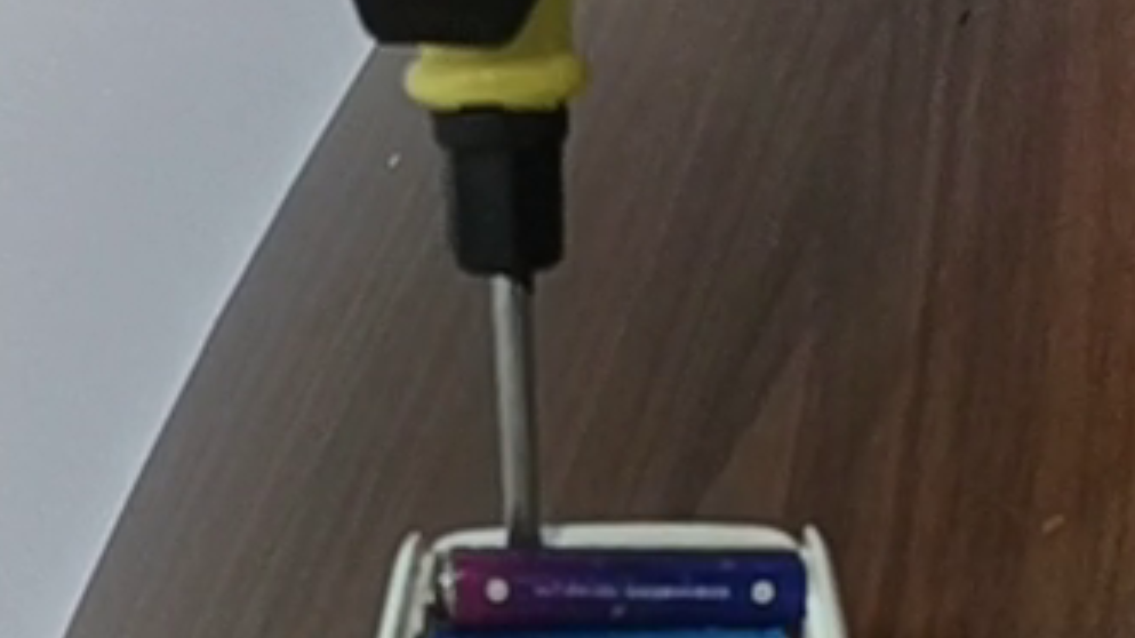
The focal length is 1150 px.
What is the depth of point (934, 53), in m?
0.20
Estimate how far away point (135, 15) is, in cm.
58.0
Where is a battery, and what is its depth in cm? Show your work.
Position in the image: (526, 588)
Edges: (440, 589), (804, 589)
Size in pixels = 804 - 440 = 364 px
Physical size ≈ 4.2 cm
Depth = focal length · physical size / size in pixels = 1150 · 4.2 / 364 = 13.3 cm
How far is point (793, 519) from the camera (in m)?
0.17
